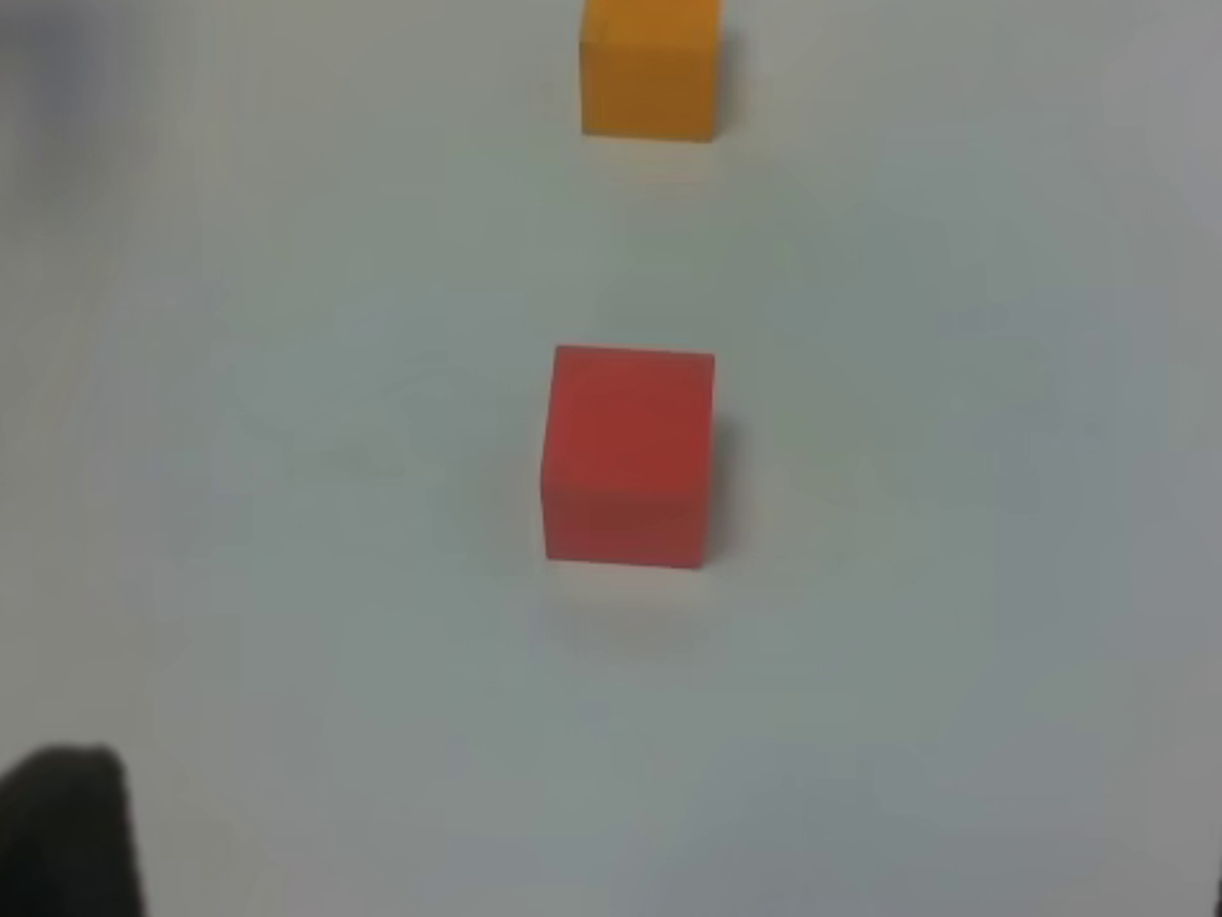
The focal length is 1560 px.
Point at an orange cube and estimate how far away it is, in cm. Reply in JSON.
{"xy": [651, 42], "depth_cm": 45.0}
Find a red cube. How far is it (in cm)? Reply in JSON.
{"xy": [631, 454], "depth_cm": 36.8}
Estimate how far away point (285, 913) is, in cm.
34.8
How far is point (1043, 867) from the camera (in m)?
0.355
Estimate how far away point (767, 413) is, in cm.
42.7
